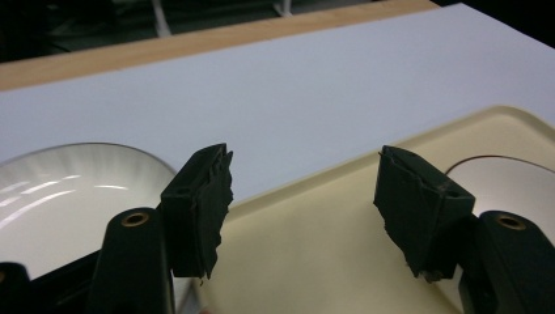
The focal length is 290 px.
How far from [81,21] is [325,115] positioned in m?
1.76

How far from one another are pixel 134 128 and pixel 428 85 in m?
0.34

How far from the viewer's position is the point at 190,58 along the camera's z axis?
36.2cm

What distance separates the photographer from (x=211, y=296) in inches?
7.16

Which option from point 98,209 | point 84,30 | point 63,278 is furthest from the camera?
point 84,30

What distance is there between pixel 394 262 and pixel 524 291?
6.71 inches

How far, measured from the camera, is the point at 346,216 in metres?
0.23

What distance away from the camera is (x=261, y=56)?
374 millimetres

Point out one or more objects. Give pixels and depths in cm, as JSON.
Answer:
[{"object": "bowl", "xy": [511, 175], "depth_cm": 18.3}, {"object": "tray", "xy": [308, 255], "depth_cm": 20.5}, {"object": "plate", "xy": [58, 196], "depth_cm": 21.6}]

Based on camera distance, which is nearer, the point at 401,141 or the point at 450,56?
the point at 401,141

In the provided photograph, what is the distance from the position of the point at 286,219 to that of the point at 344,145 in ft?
0.34

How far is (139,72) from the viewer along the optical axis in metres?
0.34

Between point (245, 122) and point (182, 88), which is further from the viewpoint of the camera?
point (182, 88)

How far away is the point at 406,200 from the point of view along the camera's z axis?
82 millimetres

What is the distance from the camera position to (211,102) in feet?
1.02

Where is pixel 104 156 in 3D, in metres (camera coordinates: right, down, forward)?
(-0.138, -0.001, 0.225)

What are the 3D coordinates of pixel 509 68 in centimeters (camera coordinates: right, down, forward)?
(32.3, -12.4, 39.3)

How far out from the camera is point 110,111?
0.958 feet
